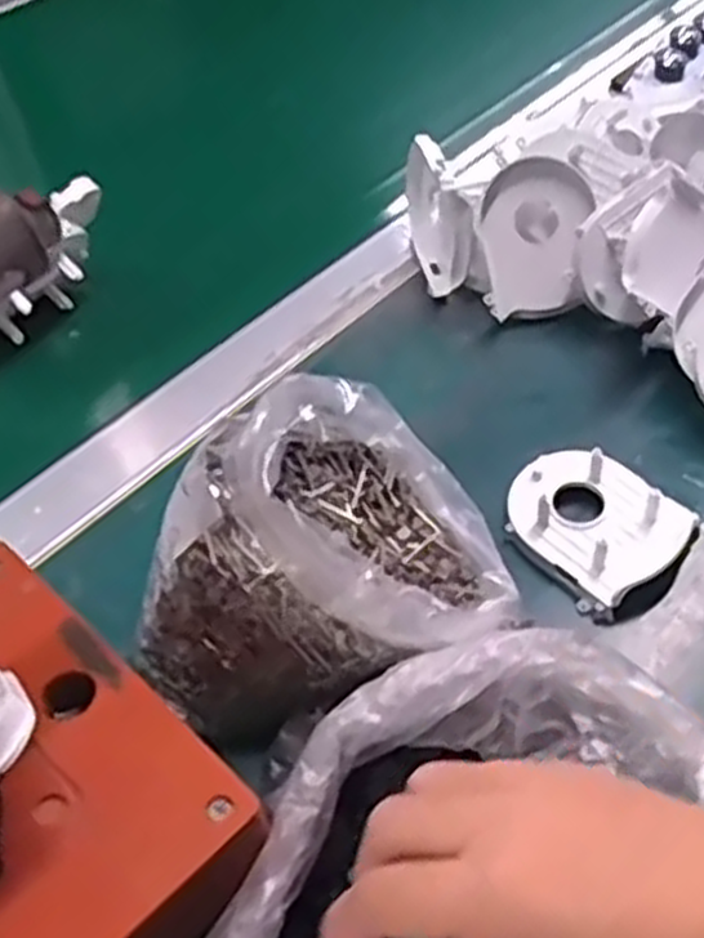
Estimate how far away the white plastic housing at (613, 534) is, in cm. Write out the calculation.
Endpoints: (539, 456), (654, 579)
True size ≈ 7.7 cm
Size in pixels = √((654 - 539)² + (579 - 456)²) = 168 px
Focal length ≈ 1010 px
Depth = focal length × true size / size in pixels = 1010 × 7.7 / 168 = 46.3 cm
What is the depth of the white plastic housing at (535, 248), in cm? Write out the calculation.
Endpoints: (535, 156), (535, 317)
True size ≈ 8.5 cm
Size in pixels = 317 - 156 = 161 px
Depth = focal length × true size / size in pixels = 1010 × 8.5 / 161 = 53.3 cm
